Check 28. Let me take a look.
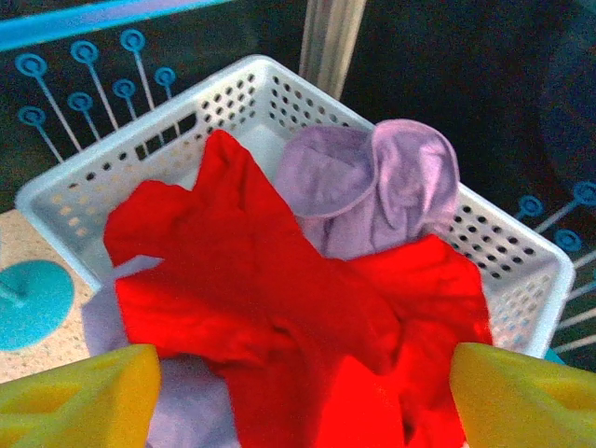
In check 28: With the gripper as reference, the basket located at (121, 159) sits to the left.
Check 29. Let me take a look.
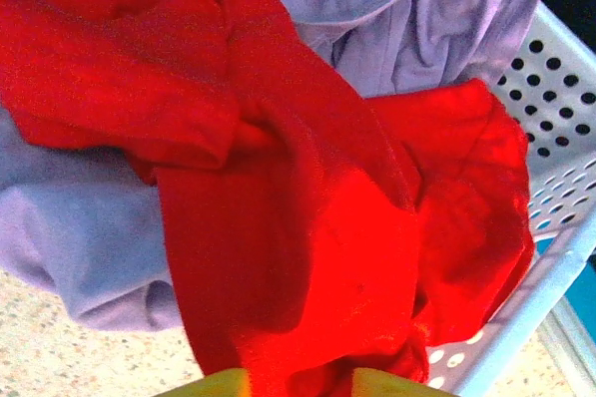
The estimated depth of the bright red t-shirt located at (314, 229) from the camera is 96 mm.
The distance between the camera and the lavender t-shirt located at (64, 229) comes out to 105 mm.
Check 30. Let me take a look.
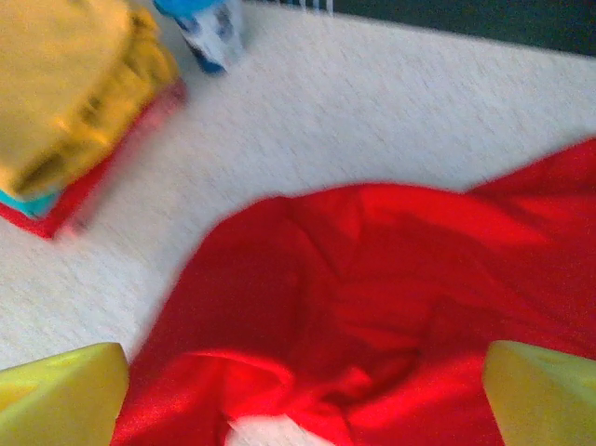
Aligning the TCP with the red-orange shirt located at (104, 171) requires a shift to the left.
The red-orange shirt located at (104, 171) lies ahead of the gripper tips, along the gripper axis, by 287 mm.
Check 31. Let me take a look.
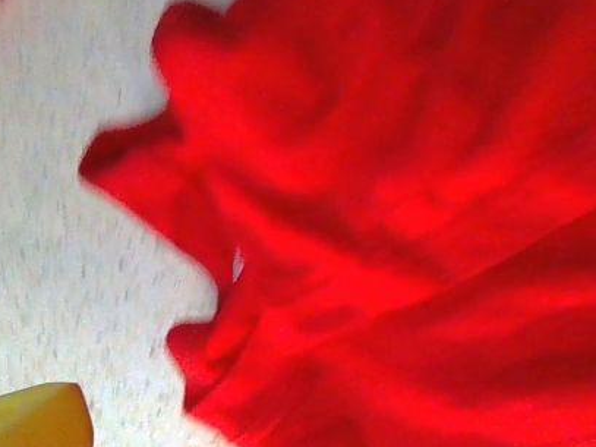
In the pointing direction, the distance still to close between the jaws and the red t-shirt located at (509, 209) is 102 mm.
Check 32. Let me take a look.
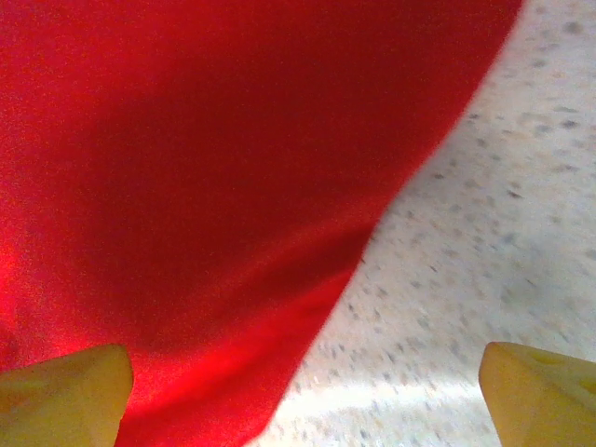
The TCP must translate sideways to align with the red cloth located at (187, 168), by 42 mm left.
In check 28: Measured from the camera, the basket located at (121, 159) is 298 mm away.
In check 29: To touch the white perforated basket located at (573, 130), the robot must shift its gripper 175 mm right, 28 mm up and 185 mm forward.
